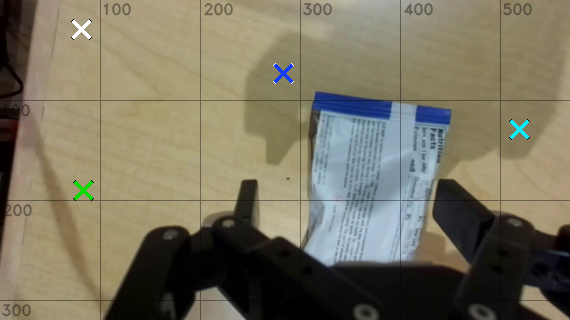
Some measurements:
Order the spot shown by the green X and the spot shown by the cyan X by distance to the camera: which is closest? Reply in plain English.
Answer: The spot shown by the green X and the spot shown by the cyan X differ in depth, and the closer of them is the spot shown by the cyan X.
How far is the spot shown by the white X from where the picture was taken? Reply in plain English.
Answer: Measured from the camera, the spot shown by the white X is 20.0 centimetres away.
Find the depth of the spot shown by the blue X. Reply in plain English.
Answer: From where the picture was taken, the spot shown by the blue X is about 18.8 centimetres away.
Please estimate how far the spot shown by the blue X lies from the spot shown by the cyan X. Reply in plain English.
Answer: The Euclidean distance from the spot shown by the blue X to the spot shown by the cyan X measures 13.2 centimetres.
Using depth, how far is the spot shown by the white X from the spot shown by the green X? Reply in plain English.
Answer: Between the spot shown by the white X and the spot shown by the green X, the distance is 10.1 centimetres.
